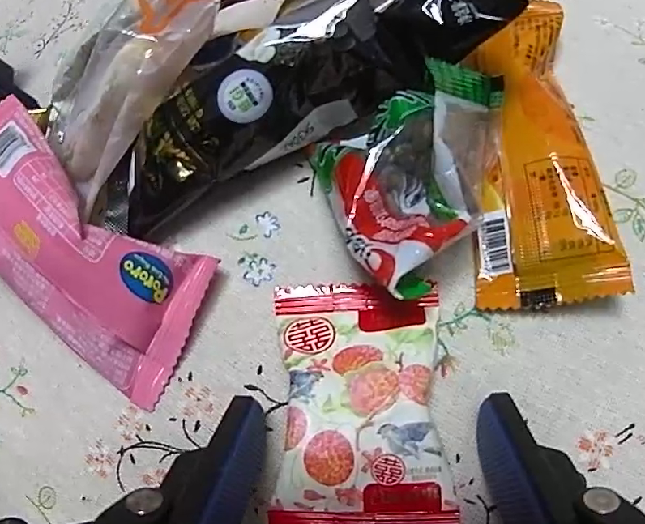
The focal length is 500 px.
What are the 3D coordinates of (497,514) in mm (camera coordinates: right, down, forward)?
(41, 61, 103)

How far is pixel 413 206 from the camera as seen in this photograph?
123 millimetres

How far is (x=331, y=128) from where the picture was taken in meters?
0.14

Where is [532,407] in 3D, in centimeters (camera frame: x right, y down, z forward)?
(5.3, 3.7, 11.4)

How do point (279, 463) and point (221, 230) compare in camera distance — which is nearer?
point (279, 463)

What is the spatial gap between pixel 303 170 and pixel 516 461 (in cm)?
10.5

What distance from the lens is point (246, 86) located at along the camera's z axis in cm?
12.8

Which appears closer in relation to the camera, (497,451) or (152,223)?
(497,451)

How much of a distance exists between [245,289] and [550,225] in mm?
86

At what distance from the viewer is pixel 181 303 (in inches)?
5.34

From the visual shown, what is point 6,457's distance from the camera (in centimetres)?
12.9

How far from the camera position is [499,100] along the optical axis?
13.3cm

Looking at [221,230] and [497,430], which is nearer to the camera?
[497,430]

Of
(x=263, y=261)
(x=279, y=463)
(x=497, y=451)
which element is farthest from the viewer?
(x=263, y=261)

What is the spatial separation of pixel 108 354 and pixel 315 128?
87 mm

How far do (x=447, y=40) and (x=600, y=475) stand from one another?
0.12 m

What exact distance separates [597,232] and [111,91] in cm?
14.5

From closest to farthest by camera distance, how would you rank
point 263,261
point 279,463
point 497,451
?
point 497,451
point 279,463
point 263,261

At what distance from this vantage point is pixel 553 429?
11.0 centimetres

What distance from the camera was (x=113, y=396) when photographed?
0.13 metres

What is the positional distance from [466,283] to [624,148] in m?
0.07

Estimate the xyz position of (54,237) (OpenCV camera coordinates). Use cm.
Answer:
(-7.6, -0.7, 12.6)

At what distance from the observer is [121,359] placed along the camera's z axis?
0.425 ft
